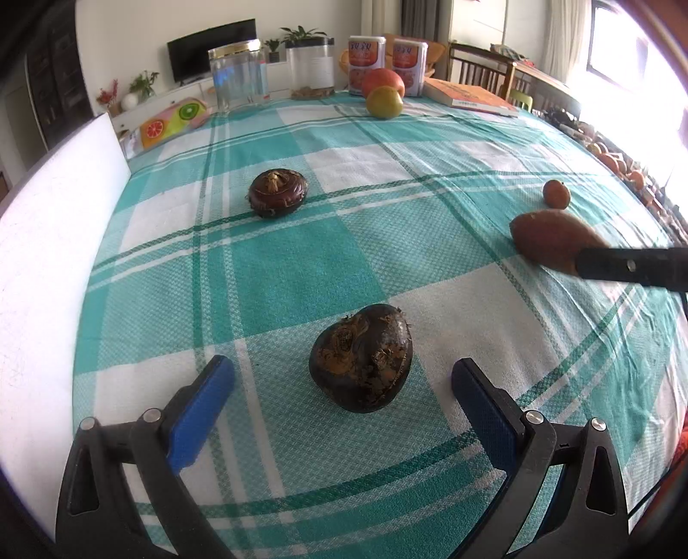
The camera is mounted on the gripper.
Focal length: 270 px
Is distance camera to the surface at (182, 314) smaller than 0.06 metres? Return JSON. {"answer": false}
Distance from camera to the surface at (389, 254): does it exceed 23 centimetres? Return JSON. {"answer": false}
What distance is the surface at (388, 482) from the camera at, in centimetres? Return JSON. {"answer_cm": 8.2}
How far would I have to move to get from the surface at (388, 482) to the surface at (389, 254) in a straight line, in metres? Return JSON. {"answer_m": 0.118}
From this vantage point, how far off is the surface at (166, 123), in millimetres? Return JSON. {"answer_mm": 281}
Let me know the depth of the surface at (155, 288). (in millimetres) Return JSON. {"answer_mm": 138}
